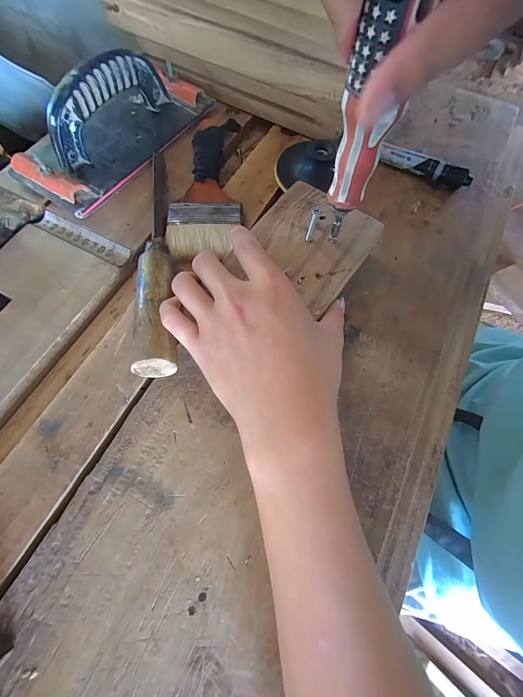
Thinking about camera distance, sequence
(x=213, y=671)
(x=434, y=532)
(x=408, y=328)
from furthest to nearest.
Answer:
(x=434, y=532) > (x=408, y=328) > (x=213, y=671)

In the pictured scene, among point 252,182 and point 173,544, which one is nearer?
point 173,544

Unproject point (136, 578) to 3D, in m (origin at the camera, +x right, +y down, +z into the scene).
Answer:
(-0.080, 0.147, 0.183)

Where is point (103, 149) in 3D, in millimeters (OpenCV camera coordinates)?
(-172, -216, 312)

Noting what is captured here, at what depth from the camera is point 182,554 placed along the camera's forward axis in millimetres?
189

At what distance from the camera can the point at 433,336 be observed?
250 millimetres

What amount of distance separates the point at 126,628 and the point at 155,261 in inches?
9.80

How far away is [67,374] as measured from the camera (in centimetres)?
25.1

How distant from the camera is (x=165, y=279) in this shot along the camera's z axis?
23.2 cm

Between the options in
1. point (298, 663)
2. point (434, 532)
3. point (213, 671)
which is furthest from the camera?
point (434, 532)

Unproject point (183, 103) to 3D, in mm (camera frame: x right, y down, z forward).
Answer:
(-93, -293, 345)

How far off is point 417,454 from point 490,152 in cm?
36.8

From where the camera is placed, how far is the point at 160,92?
33.8cm

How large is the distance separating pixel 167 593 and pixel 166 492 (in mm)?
57

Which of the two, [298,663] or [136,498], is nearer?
[298,663]

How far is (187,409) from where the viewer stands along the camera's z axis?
22.4 centimetres

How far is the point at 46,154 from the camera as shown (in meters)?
0.30

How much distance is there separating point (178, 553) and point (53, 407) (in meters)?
0.14

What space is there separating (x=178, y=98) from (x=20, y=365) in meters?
0.35

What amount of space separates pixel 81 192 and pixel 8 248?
0.287ft

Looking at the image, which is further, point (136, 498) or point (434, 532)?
point (434, 532)

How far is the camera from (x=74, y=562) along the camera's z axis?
0.611 feet

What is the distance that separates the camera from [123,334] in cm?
24.6
